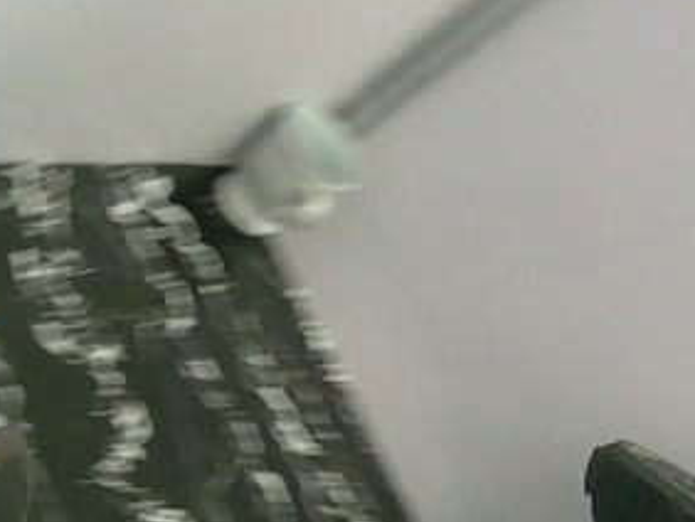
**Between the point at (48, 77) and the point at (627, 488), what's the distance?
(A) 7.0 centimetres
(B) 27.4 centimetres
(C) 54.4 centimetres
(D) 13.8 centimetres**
(C)

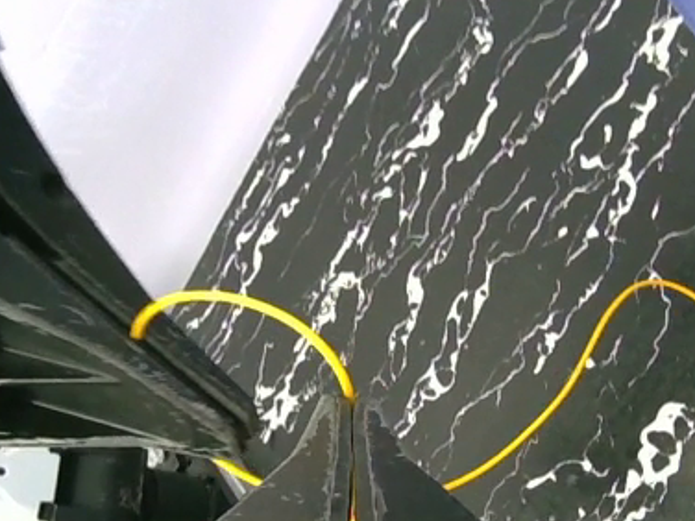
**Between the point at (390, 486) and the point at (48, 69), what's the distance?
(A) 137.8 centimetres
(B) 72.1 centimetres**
(B)

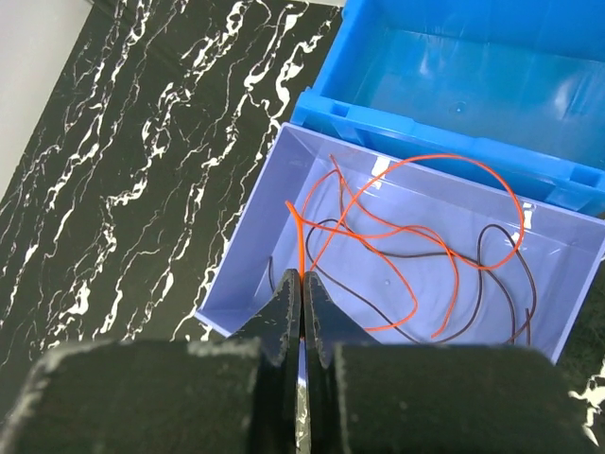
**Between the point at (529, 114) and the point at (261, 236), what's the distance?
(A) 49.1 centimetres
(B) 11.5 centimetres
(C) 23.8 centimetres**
(C)

